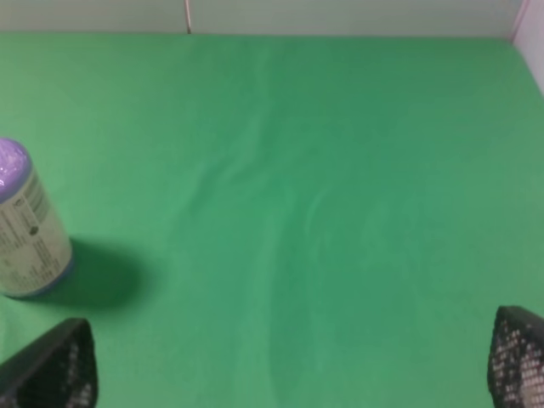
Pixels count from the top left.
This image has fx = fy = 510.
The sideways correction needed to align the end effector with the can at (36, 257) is 17.0 cm to the left.
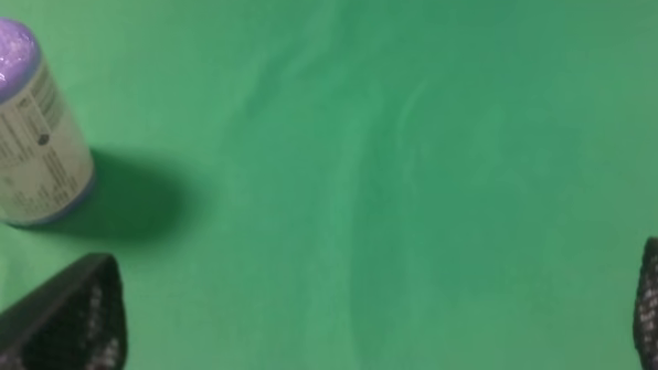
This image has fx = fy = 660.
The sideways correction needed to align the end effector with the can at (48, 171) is 16.9 cm to the left.
